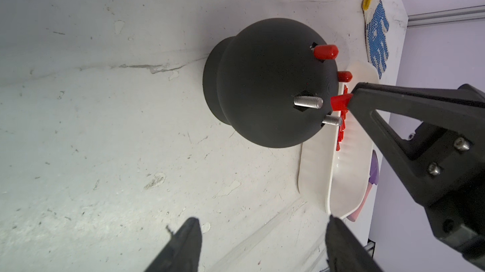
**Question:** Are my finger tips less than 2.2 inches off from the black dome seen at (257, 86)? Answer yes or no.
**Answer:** no

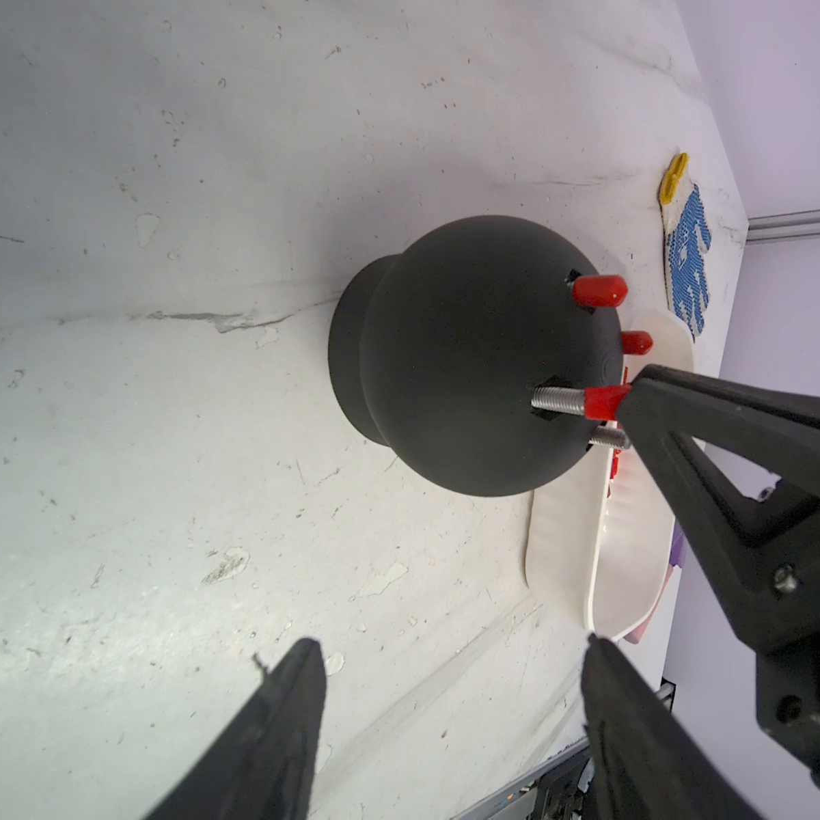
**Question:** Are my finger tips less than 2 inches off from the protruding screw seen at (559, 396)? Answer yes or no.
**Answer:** no

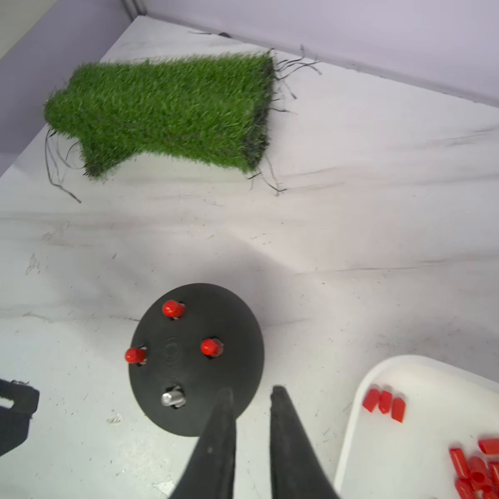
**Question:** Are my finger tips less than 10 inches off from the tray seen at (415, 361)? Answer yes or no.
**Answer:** yes

